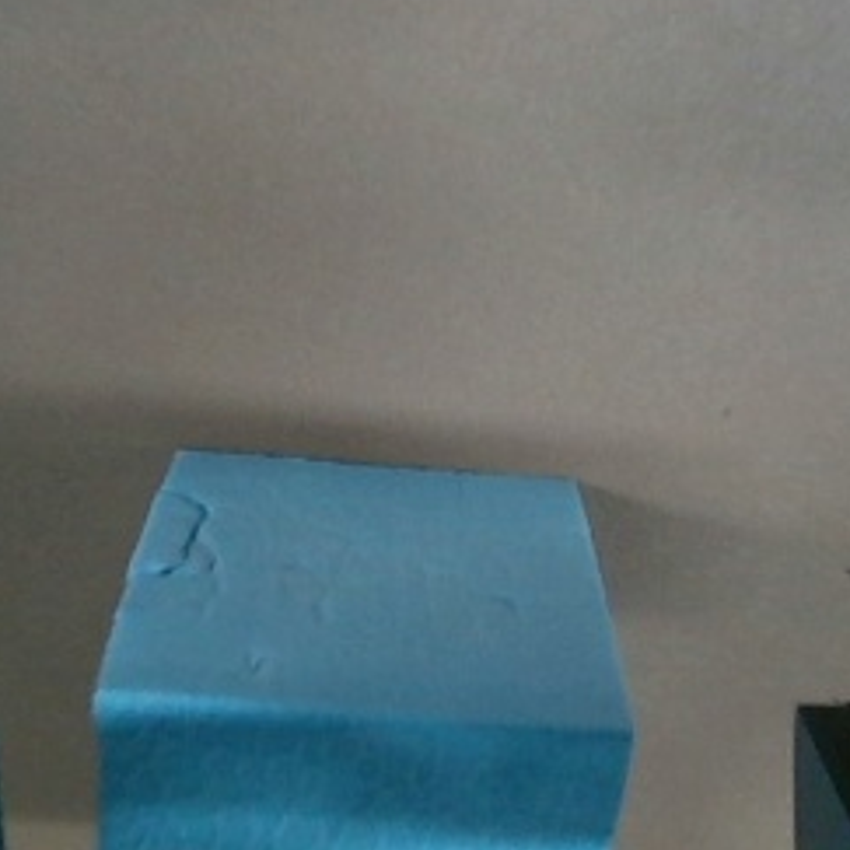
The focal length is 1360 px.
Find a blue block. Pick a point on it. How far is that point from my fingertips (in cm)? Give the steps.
Where the fingertips would meet: at (398, 736), depth ~ 16.4 cm
Blue block: at (365, 729), depth ~ 13.9 cm
Forward = object depth - fingertip depth = 13.9 - 16.4 = -2.5 cm
Right of the fingertips ~ -0.2 cm
Down from the fingertips ~ -1.0 cm
Total distance = sqrt(forward**2 + right**2 + down**2) = sqrt((-2.5)**2 + (-0.2)**2 + (-1.0)**2) = 2.7 cm
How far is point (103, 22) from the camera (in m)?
0.18
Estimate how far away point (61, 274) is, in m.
0.19
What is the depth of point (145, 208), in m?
0.19
